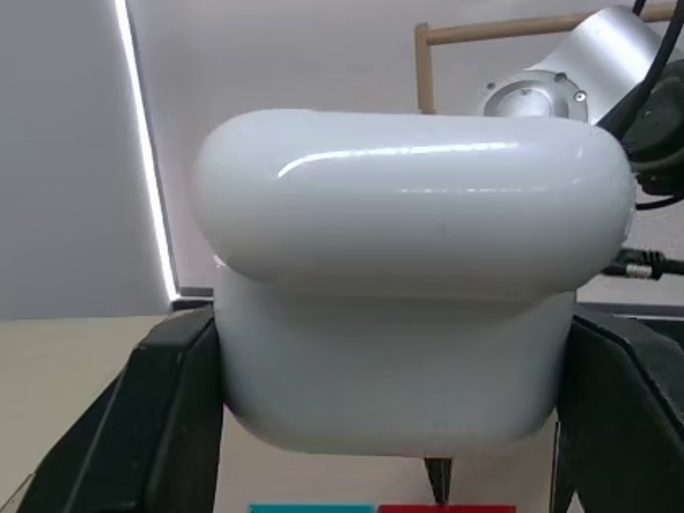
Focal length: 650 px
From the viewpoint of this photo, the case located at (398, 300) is 3.3 inches away.
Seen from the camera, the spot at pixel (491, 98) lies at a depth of 12.5 inches.
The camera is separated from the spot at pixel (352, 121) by 3.1 inches.
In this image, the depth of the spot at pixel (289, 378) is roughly 3.5 inches.
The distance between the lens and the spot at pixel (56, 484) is 2.4 inches.
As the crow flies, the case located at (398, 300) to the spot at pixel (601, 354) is 1.1 inches.
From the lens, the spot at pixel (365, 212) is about 2.8 inches away.
